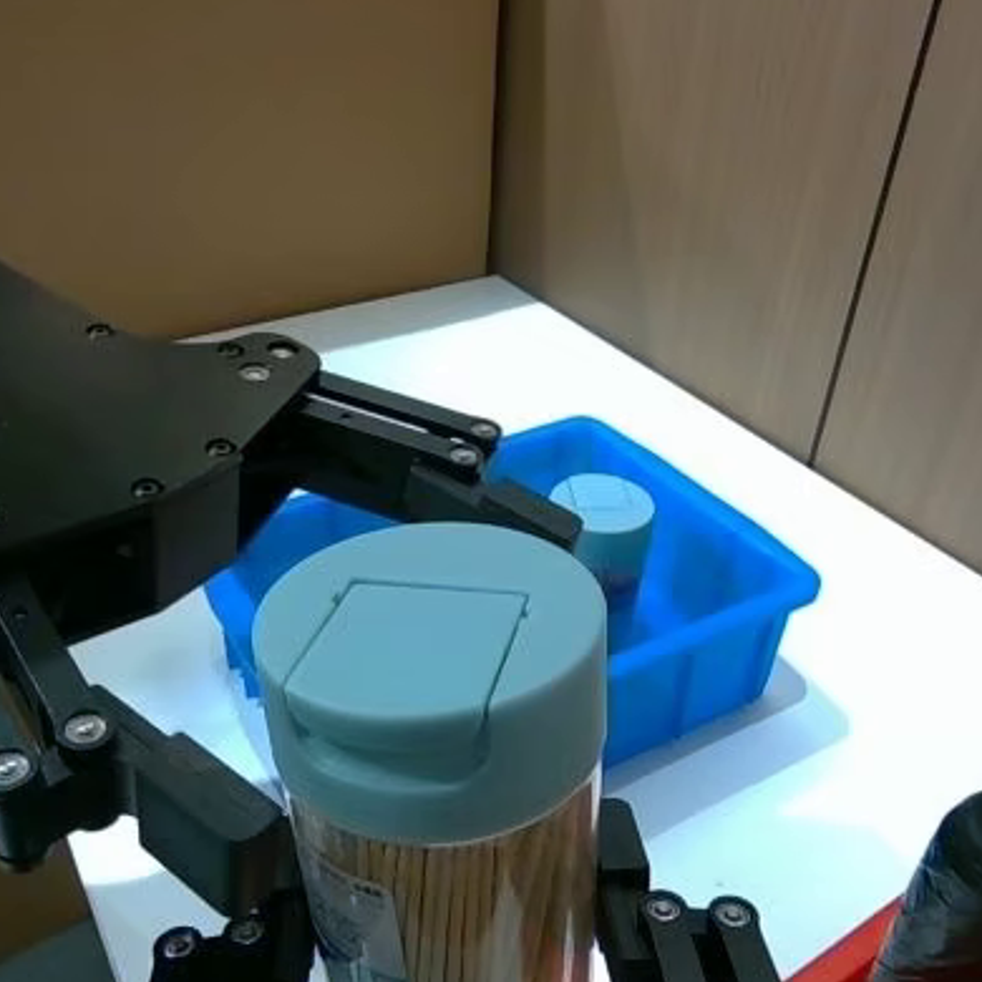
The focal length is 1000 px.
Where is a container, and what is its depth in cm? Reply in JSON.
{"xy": [426, 653], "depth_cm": 12.0}
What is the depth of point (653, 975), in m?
0.13
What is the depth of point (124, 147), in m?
0.71
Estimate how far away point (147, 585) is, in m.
0.16
